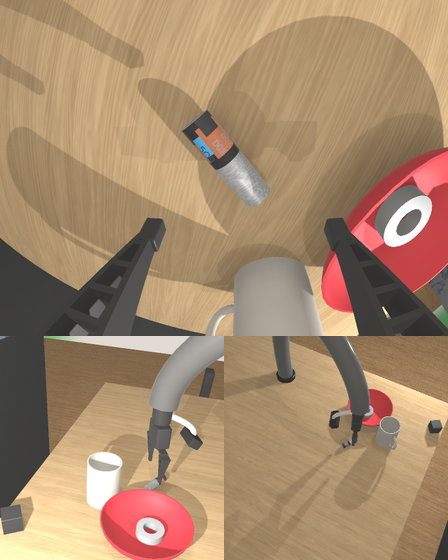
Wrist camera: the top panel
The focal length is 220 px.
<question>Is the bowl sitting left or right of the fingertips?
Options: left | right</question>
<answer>right</answer>
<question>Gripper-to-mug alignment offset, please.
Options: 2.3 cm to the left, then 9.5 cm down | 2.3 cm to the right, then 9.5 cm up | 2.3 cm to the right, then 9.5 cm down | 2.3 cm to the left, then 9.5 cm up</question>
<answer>2.3 cm to the right, then 9.5 cm down</answer>
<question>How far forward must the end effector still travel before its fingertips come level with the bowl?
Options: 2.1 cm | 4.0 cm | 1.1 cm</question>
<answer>4.0 cm</answer>
